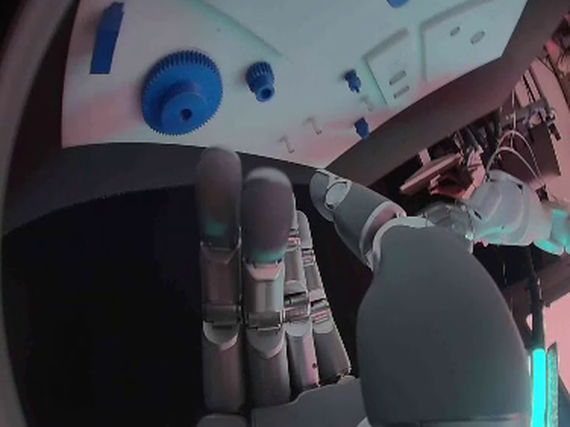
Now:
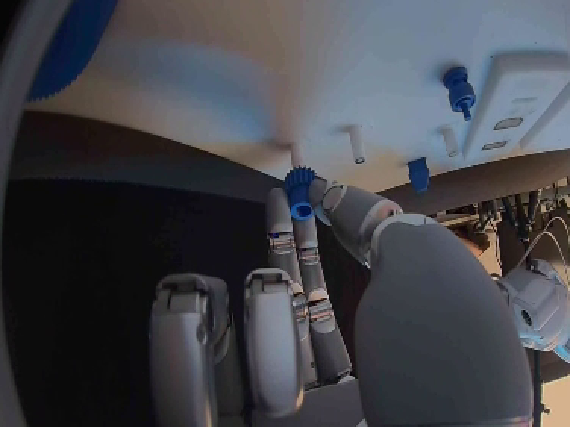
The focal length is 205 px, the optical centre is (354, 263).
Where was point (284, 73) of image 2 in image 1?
[275, 108]
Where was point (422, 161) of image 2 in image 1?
[361, 120]
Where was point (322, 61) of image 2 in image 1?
[289, 98]
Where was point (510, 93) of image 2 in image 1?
[382, 67]
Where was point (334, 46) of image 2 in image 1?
[292, 92]
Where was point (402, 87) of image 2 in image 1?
[327, 91]
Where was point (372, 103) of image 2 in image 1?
[316, 104]
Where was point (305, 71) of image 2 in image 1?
[283, 104]
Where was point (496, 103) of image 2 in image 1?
[379, 75]
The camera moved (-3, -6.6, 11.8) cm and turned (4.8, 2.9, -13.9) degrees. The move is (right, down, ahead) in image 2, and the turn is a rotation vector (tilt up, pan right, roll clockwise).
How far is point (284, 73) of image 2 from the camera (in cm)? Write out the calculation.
Same point in image 1: (275, 108)
Lens distortion: too large to triangulate
Depth by eye ≈ 7.0 cm
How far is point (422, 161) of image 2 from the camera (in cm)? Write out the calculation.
Same point in image 1: (361, 120)
Lens distortion: too large to triangulate
Depth by eye ≈ 18.2 cm
